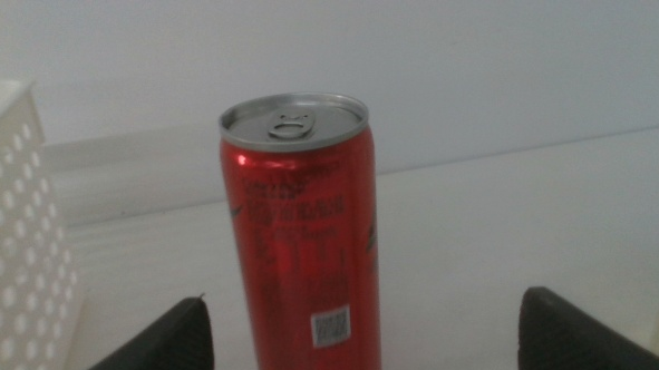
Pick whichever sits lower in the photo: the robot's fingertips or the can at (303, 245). the robot's fingertips
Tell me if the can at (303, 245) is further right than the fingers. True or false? false
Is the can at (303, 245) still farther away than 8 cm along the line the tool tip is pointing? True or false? false
